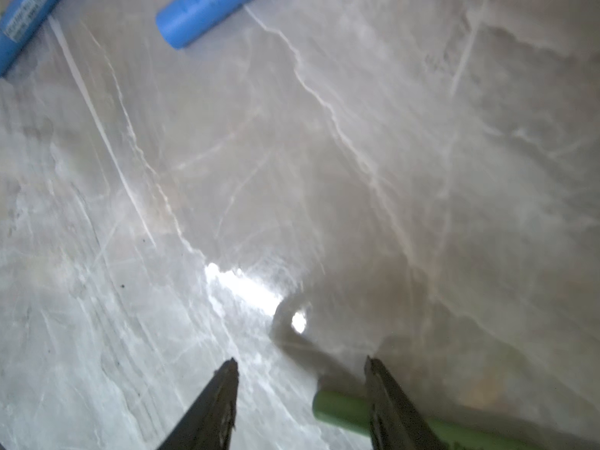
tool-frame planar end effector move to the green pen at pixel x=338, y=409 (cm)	2 to the right, then 2 down
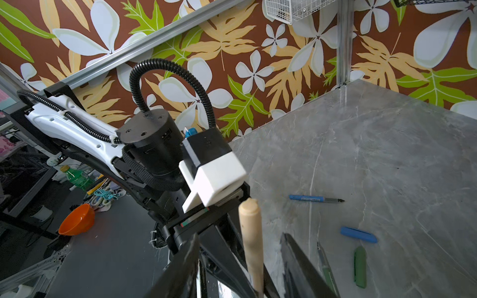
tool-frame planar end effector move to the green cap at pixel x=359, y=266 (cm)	22 to the right, then 22 down
